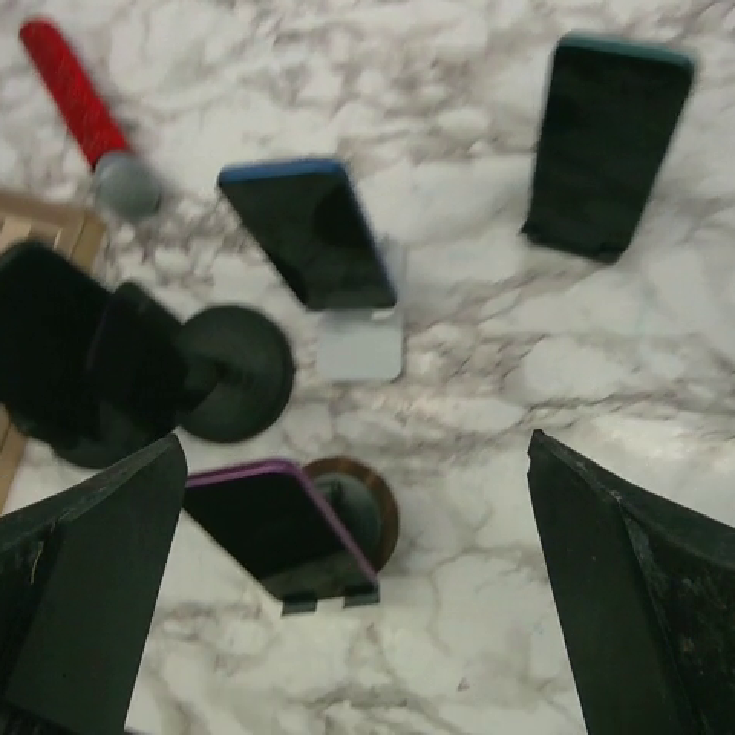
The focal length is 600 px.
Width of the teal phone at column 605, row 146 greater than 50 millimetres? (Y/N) Y
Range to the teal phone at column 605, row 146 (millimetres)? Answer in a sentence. Along the camera's viewing axis, the teal phone at column 605, row 146 is 336 millimetres out.
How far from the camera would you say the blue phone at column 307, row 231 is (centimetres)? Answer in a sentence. The distance between the lens and the blue phone at column 307, row 231 is 34.0 centimetres.
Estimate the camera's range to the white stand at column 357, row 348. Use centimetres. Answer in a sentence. The camera is separated from the white stand at column 357, row 348 by 45.2 centimetres.
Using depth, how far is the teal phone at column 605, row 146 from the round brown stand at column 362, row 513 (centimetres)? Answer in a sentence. In the real scene, the teal phone at column 605, row 146 and the round brown stand at column 362, row 513 are separated by 28.0 centimetres, point to point.
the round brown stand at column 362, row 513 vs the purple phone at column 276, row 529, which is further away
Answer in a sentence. Of the pair the round brown stand at column 362, row 513 and the purple phone at column 276, row 529, the one farther out is the round brown stand.
